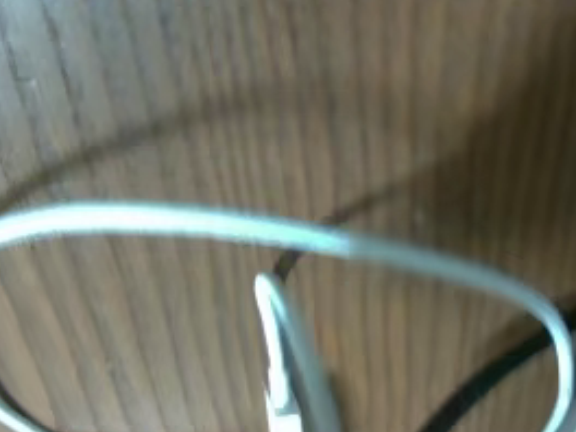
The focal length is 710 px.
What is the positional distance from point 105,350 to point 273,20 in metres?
0.09

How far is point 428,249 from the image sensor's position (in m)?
0.13

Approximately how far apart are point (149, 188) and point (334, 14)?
0.151 feet

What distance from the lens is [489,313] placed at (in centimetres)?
14.1

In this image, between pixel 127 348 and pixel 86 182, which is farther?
pixel 127 348

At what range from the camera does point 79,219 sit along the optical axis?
5.26 inches

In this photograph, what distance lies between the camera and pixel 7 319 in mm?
154

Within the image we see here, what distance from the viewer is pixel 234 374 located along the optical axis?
15.9cm

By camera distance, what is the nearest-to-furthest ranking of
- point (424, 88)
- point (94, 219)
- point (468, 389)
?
point (424, 88)
point (94, 219)
point (468, 389)

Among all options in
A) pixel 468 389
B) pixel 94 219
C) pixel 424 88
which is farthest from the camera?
pixel 468 389

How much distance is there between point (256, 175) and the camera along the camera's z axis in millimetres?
125

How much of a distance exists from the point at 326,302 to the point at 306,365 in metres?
0.02

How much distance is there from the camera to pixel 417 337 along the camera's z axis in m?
0.15

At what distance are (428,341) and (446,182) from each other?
0.04m

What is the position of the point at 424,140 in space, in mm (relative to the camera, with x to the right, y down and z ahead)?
(23, -12, 117)

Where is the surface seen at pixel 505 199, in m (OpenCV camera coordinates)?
(0.038, -0.003, 0.123)

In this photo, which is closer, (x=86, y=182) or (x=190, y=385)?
(x=86, y=182)

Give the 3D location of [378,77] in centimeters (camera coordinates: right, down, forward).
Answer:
(1.4, -2.1, 11.1)

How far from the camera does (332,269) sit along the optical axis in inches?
5.40

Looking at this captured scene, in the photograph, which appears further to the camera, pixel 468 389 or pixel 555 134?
pixel 468 389

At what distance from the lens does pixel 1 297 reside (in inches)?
5.90

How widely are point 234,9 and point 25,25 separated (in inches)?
1.26

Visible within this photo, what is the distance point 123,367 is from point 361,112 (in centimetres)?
8.4
